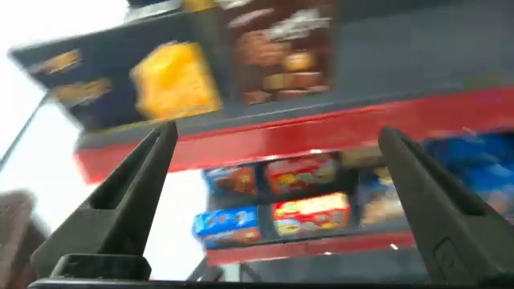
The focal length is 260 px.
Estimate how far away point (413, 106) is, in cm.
23.6
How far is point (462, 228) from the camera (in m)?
0.073
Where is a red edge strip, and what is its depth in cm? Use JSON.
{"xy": [438, 116], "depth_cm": 23.8}
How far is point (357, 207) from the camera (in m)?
0.509
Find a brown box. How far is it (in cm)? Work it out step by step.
Location: (279, 28)
Opposite edges: (233, 52), (333, 52)
Apparent size = 333 - 233 = 100 px
Actual size ≈ 8.4 cm
Distance from the camera = focal length × actual size / apparent size = 260 × 8.4 / 100 = 21.8 cm
